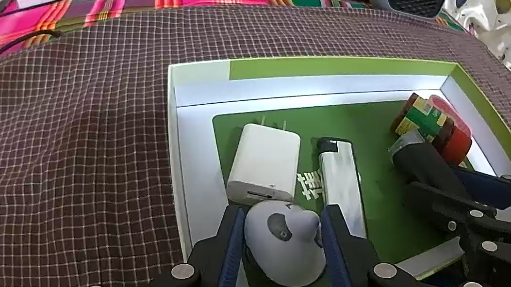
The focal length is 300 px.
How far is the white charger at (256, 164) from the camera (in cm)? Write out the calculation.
Real size ≈ 3.2 cm
Endpoints: (233, 161), (296, 171)
Apparent size = sqrt((296 - 233)^2 + (171 - 161)^2) = 64 px
Distance = focal length * real size / apparent size = 300 * 3.2 / 64 = 15.0 cm
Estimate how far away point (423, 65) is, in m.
0.22
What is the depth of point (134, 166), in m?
0.15
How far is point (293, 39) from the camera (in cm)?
26.4
